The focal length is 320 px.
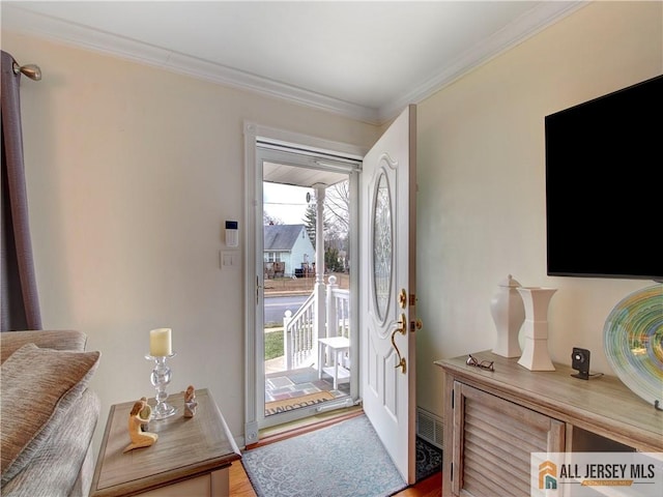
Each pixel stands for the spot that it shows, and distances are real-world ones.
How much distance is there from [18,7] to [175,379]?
2022mm

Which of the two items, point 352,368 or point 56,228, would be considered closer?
point 56,228

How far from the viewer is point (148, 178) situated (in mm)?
1861

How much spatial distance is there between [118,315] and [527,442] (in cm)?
199

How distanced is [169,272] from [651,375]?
85.0 inches

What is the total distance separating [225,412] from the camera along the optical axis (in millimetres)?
2045

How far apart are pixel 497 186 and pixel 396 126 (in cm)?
64

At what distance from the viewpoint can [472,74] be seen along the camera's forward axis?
1.89 metres

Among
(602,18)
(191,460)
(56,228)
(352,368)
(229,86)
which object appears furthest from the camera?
(352,368)

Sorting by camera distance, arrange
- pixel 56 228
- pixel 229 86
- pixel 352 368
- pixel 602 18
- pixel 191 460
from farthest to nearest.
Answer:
pixel 352 368 → pixel 229 86 → pixel 56 228 → pixel 602 18 → pixel 191 460

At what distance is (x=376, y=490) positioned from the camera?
1.68 meters

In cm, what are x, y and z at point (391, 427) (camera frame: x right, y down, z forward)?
(35, 105, 189)

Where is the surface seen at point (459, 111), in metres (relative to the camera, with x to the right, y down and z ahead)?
(0.78, -0.84, 1.97)

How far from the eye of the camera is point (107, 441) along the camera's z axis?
3.59ft

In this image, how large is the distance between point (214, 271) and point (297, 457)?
4.06 ft

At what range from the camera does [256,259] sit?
87.0 inches

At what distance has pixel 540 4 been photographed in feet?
4.90

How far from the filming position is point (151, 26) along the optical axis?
5.39 ft

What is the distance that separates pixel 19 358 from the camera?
3.48 ft

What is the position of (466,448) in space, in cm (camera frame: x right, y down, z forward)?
(57, 85, 137)

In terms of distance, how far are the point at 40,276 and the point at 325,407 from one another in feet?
6.56
